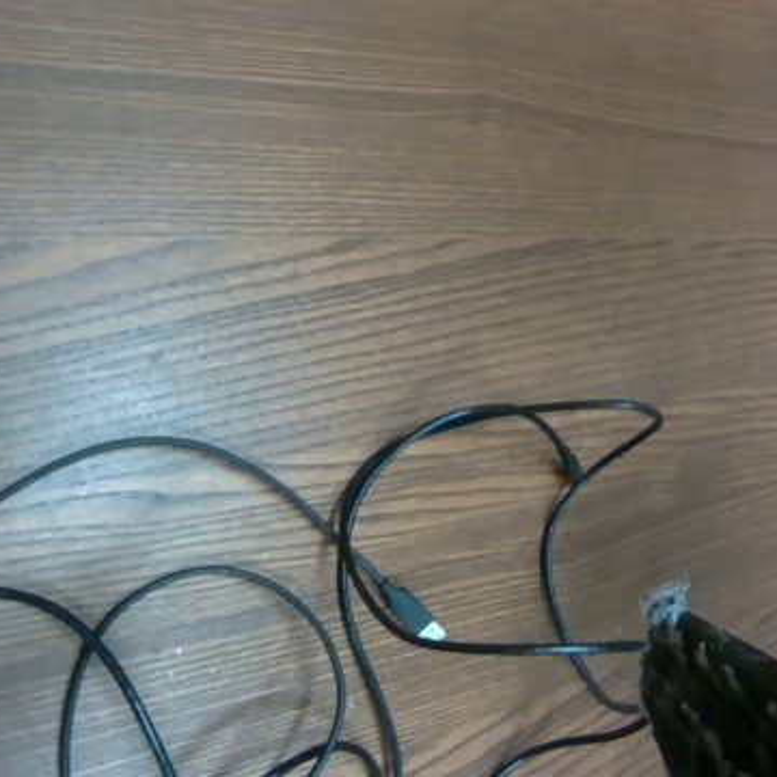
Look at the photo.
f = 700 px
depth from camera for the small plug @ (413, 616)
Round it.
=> About 0.38 m
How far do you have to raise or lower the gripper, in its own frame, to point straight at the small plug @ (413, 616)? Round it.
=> Down: 0.21 m
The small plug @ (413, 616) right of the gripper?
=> Yes
